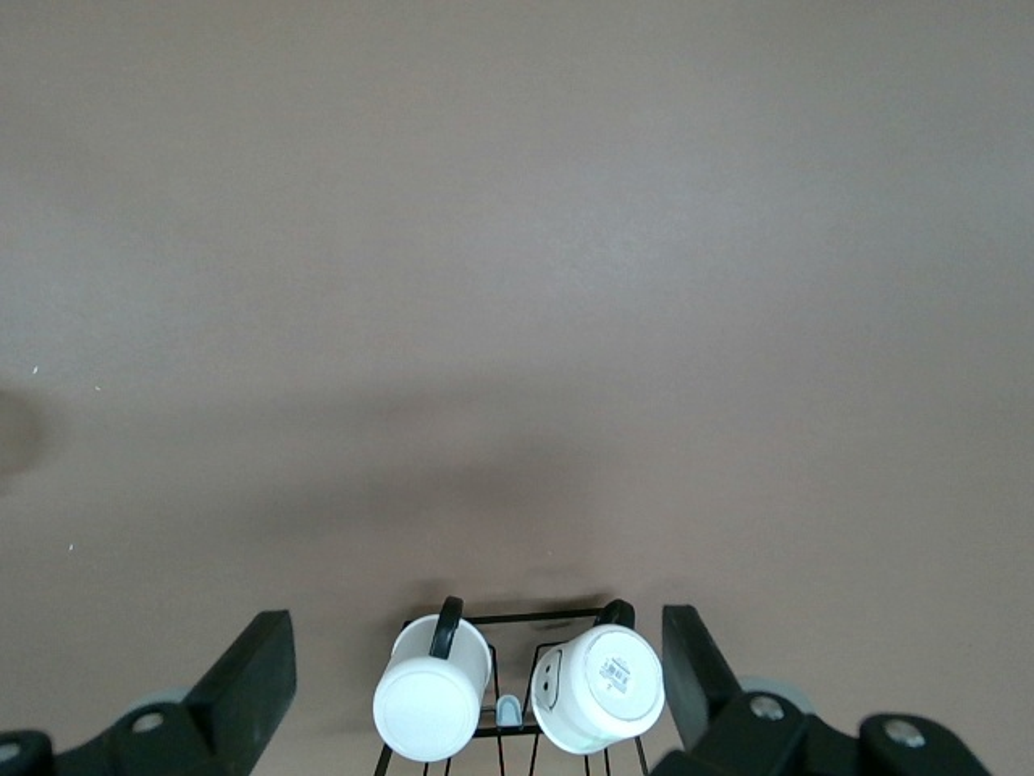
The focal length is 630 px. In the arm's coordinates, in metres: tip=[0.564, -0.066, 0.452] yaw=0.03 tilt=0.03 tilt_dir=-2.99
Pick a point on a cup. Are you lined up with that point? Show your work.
Cup: pixel (432, 686)
Spot straight below the gripper: (520, 396)
Error right in the picture ≈ -0.071 m
Error up in the picture ≈ -0.215 m
Picture right, in the arm's axes = (cos(yaw), sin(yaw)) = (cos(0.03), sin(0.03)) = (1.000, 0.030)
Picture up, in the arm's axes = (-sin(yaw), cos(yaw)) = (-0.030, 1.000)
Move = error right × picture right + error up × picture up = -0.071 × (1.000, 0.030) + (-0.215) × (-0.030, 1.000) = (-0.065, -0.217) m
New position = tip + move = (0.564, -0.066) + (-0.065, -0.217) = (0.499, -0.283) m
Length of the move = √((-0.065)² + (-0.217)²) = 0.227 m
Lined up (within 0.02 m)? 0.227 ≥ 0.02, so no
